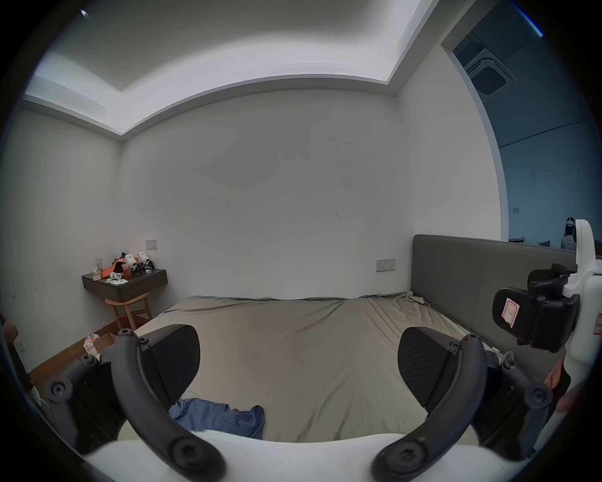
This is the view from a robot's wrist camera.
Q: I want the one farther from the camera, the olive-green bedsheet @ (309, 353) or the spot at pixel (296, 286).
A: The spot at pixel (296, 286).
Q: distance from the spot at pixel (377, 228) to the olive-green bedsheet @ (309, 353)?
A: Somewhere around 3.4 feet.
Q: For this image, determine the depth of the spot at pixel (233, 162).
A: It's roughly 4.3 feet from the lens.
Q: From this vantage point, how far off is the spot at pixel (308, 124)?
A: It's 4.2 feet away.
